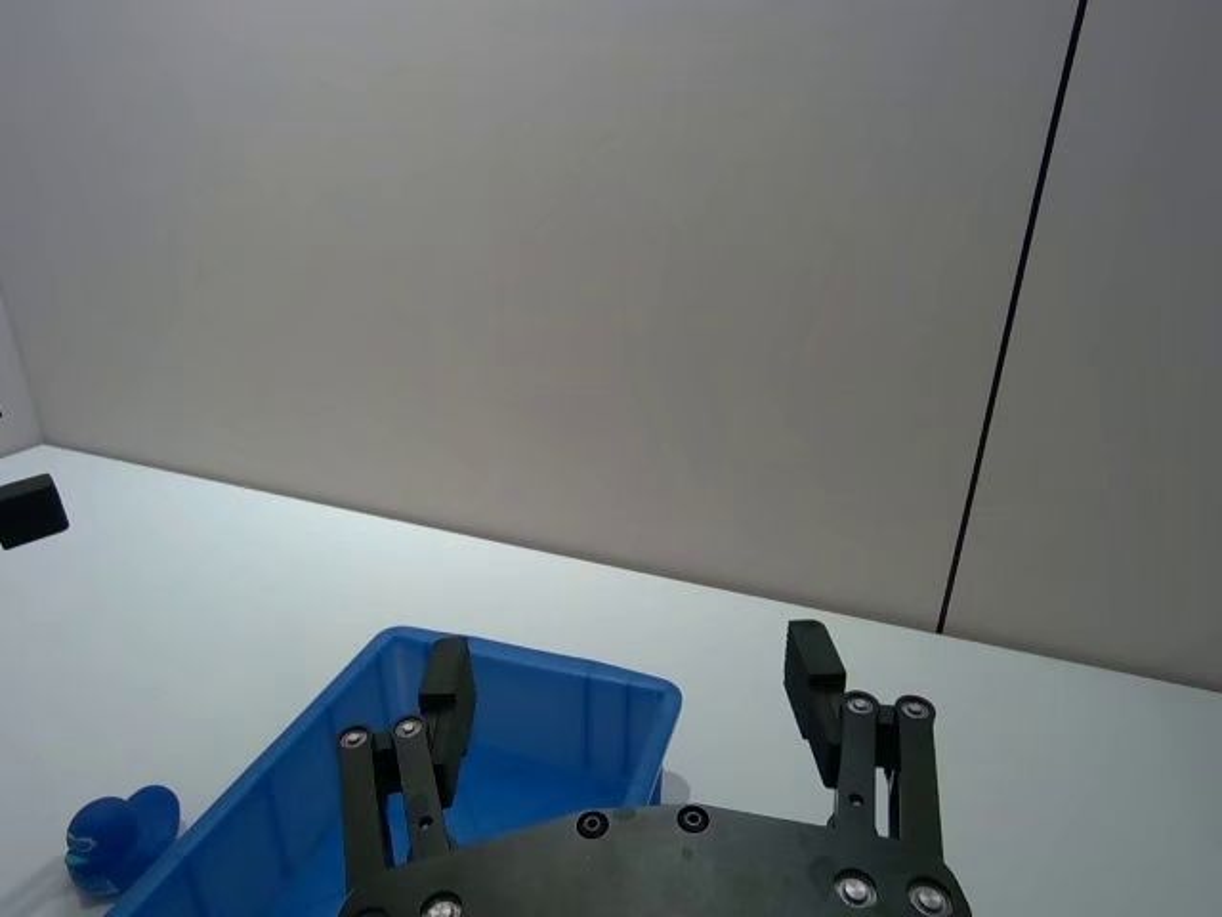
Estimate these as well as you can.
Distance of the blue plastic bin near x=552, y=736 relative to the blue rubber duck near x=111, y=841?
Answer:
It's about 0.217 metres.
